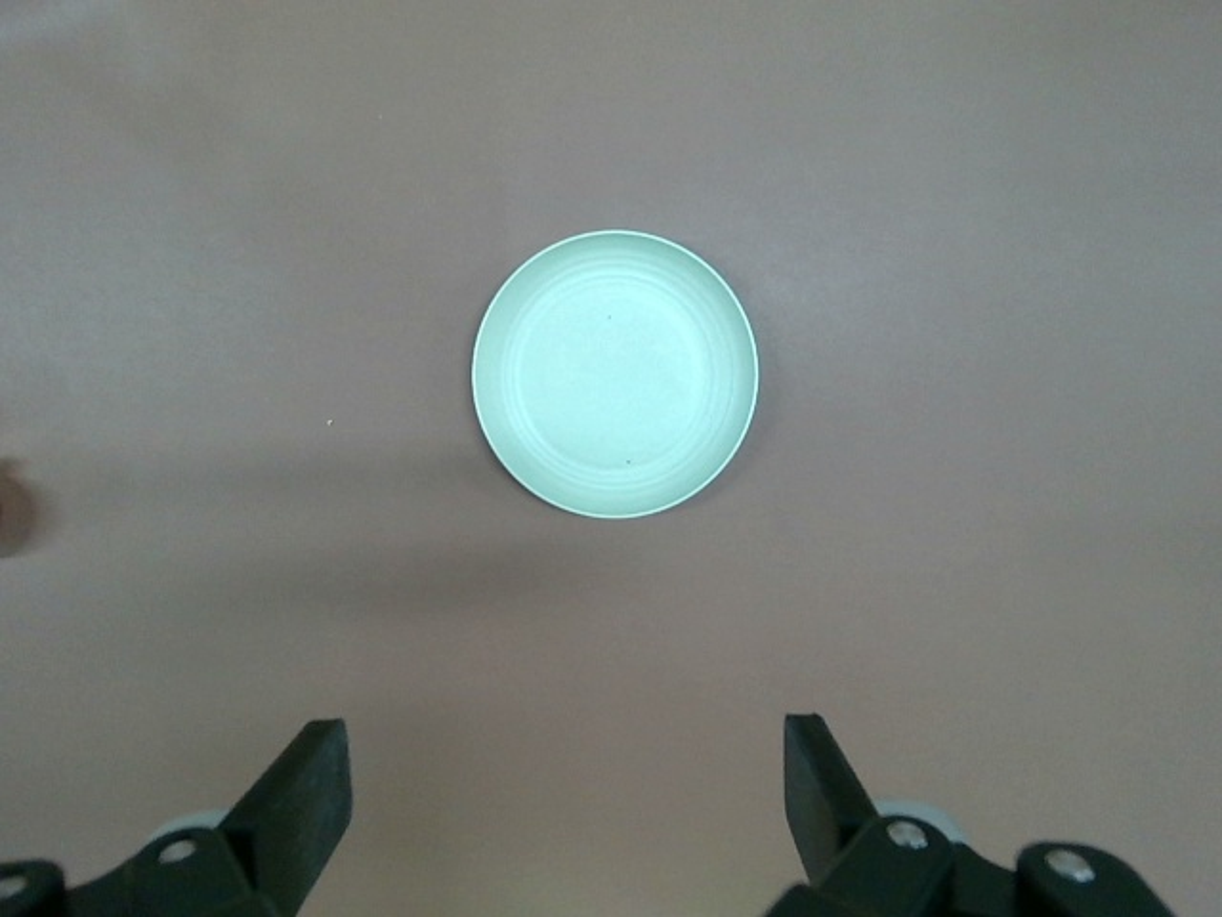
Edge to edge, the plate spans 22.5 centimeters.
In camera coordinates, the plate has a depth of 59.7 centimeters.
